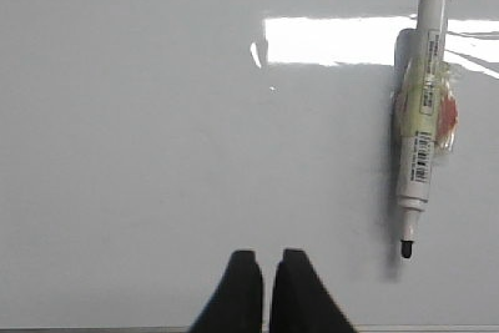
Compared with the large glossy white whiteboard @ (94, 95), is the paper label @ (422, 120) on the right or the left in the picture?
Right.
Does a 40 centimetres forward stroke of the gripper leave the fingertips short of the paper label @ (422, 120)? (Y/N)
N.
